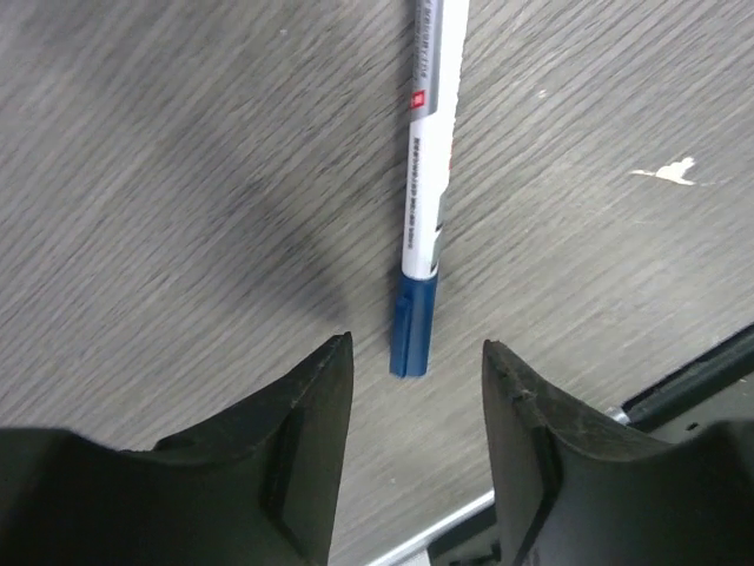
Question: Would you say the blue cap at (415,301) is narrower than 2.7 cm?
[1] No
[2] Yes
Answer: [2]

Question: The location of the marker at (440,30): how do I move the blue cap at (415,301) there, using the camera's left/right, up/down and forward/back?
[1] right 0.6 cm, up 5.8 cm, back 4.0 cm
[2] right 0.6 cm, down 5.8 cm, back 4.0 cm
Answer: [1]

